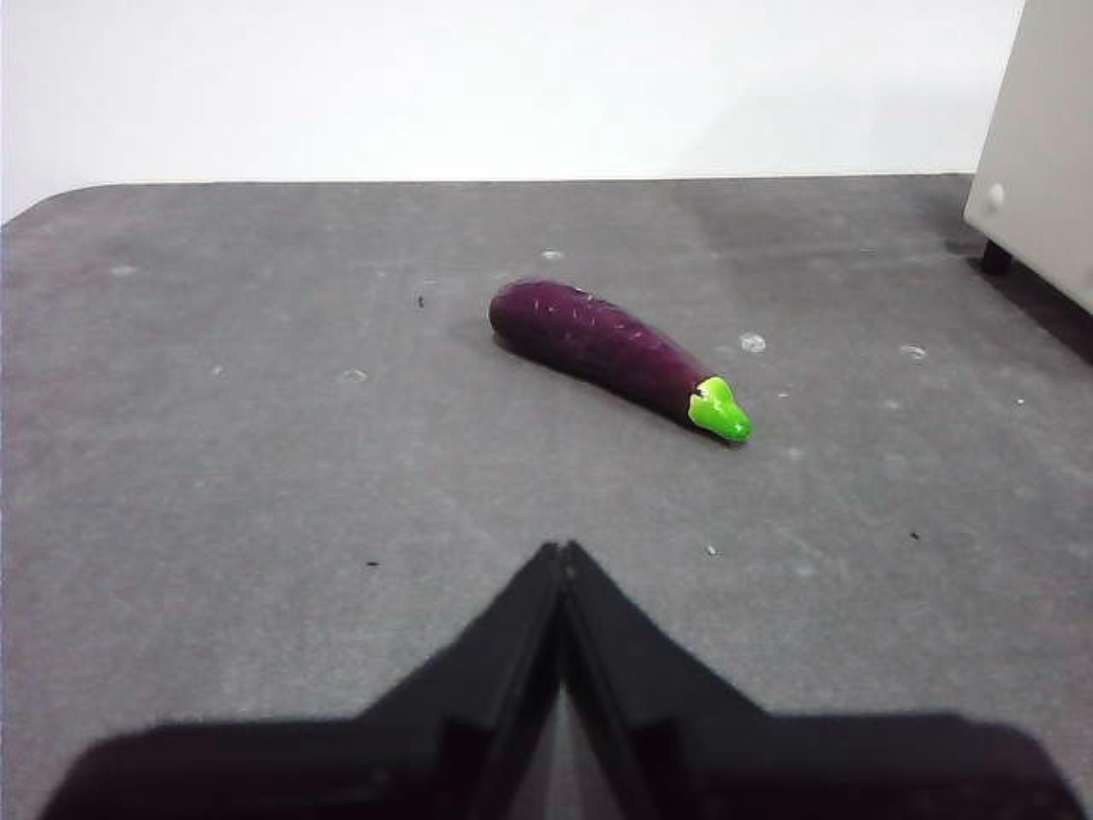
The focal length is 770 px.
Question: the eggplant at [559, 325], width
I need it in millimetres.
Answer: 38 millimetres or so.

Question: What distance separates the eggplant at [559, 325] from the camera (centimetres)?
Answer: Maybe 41.6 centimetres.

